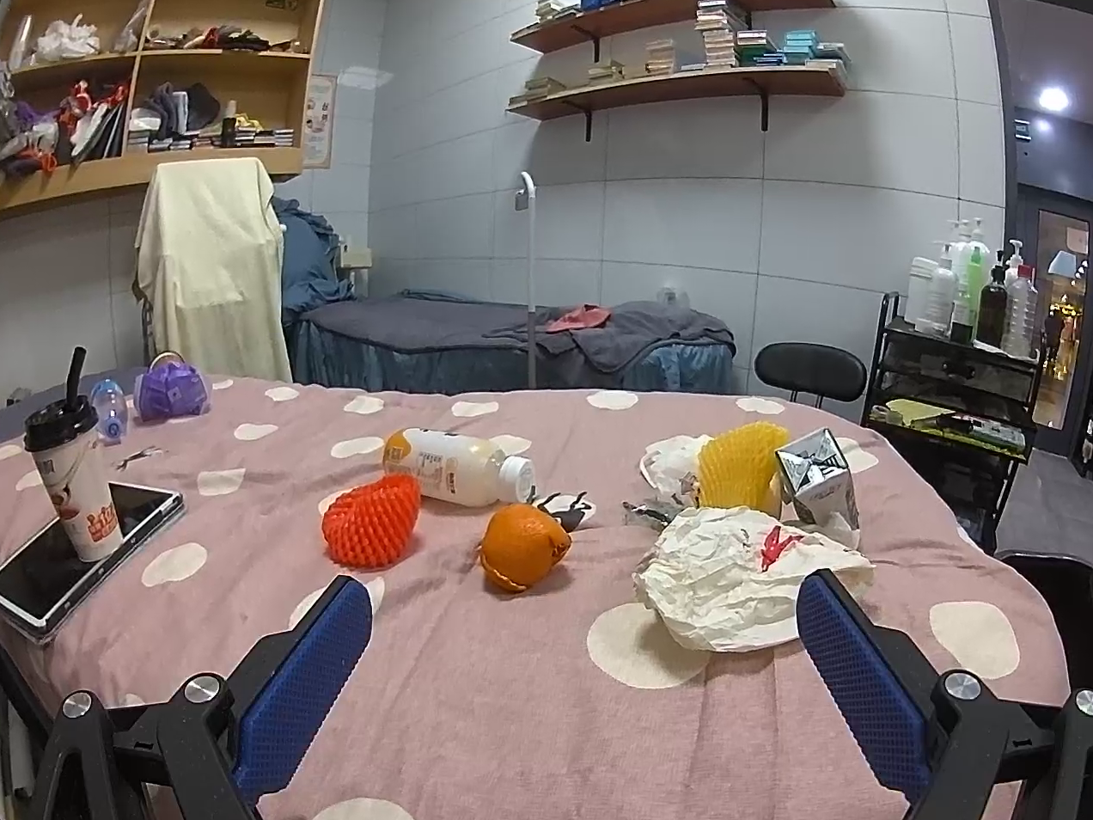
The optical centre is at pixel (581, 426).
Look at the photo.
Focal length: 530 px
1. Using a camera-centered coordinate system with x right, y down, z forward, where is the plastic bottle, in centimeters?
-11.0, 3.3, 43.9
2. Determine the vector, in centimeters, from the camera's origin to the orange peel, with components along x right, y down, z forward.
-4.0, 7.4, 32.5
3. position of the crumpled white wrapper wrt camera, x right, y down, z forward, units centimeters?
8.6, 8.4, 28.9
